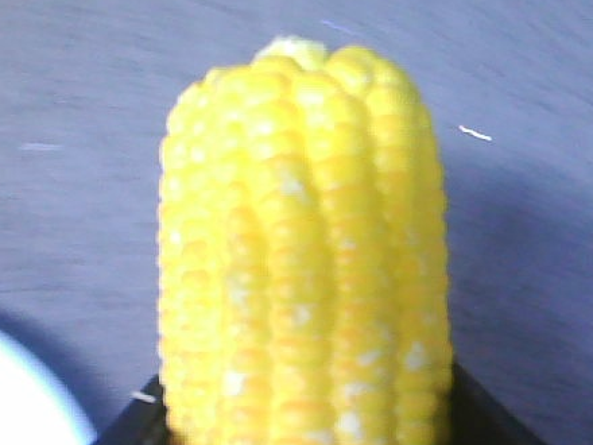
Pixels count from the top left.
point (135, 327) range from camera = 22.7 cm.
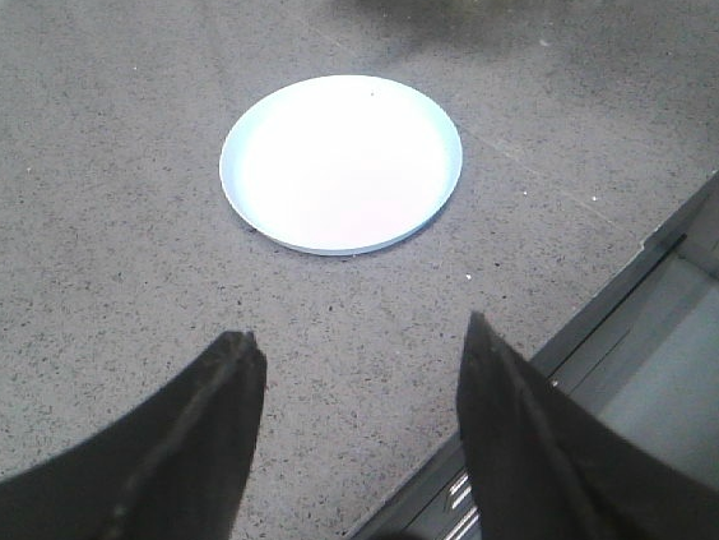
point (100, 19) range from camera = 62.7 cm.
